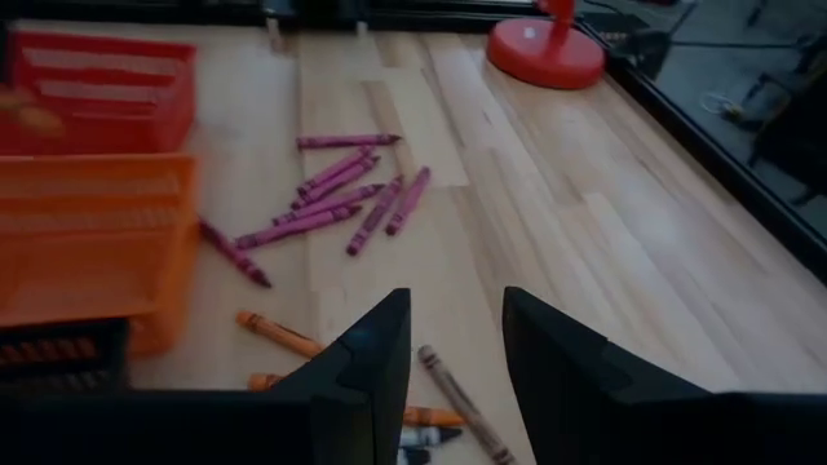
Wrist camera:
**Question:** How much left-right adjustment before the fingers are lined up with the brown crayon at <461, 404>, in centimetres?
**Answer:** right by 1.3 cm

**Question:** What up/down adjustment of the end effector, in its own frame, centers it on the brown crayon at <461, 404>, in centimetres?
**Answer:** down by 10.8 cm

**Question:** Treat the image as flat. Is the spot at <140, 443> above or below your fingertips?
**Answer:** below

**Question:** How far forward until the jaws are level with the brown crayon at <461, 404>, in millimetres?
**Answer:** around 81 mm

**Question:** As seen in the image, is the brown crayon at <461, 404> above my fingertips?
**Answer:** no

